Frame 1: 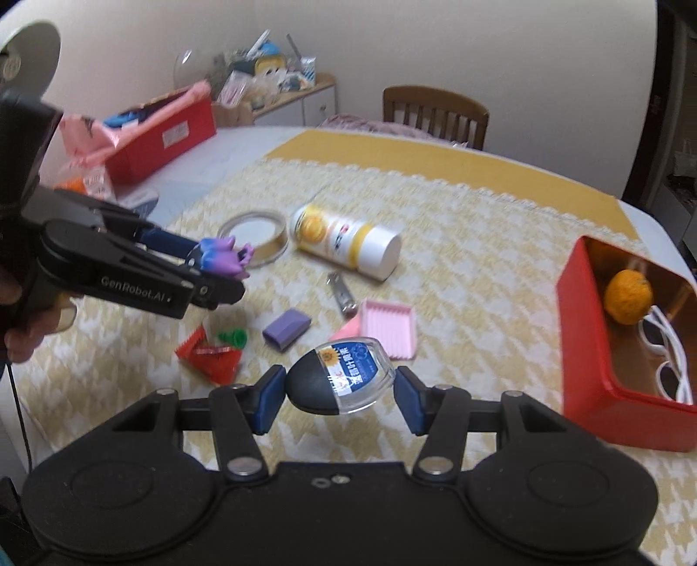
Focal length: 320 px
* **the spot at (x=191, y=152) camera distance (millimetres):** 638
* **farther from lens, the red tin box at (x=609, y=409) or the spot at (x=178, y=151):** spot at (x=178, y=151)
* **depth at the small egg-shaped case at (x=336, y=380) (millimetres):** 139
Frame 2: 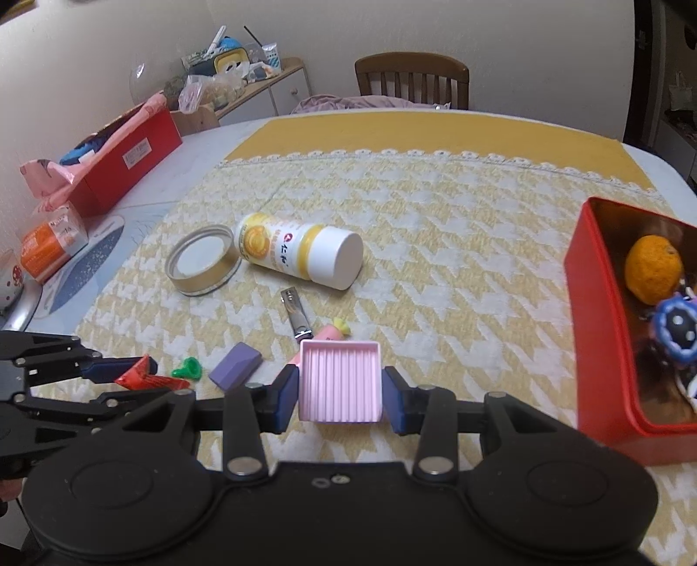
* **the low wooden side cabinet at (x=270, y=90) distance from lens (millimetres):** 860
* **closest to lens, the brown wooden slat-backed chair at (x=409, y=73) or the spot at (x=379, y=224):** spot at (x=379, y=224)
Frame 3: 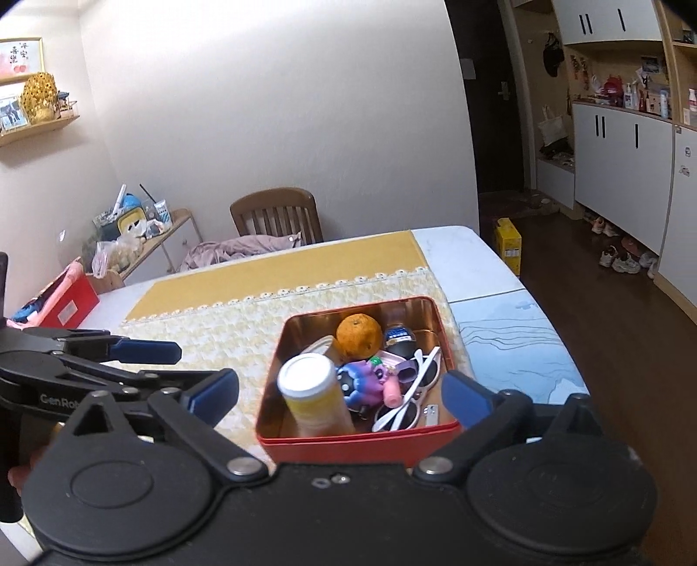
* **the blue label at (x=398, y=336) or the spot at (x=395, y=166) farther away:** spot at (x=395, y=166)
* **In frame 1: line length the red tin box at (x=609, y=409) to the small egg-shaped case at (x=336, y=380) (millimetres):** 184
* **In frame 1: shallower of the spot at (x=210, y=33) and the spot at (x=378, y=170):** spot at (x=378, y=170)
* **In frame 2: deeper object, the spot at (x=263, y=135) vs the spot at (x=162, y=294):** spot at (x=263, y=135)
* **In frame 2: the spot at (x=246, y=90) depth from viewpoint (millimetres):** 830
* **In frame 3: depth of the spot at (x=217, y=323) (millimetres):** 549
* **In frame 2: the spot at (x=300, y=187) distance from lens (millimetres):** 376
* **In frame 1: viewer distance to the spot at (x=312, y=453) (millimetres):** 194
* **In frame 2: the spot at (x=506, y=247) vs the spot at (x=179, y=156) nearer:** spot at (x=506, y=247)
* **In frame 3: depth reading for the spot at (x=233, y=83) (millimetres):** 1064
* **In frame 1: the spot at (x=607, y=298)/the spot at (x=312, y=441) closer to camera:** spot at (x=312, y=441)
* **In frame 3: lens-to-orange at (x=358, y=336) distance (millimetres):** 359
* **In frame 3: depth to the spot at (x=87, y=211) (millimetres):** 1028
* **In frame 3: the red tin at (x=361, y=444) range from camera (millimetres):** 243
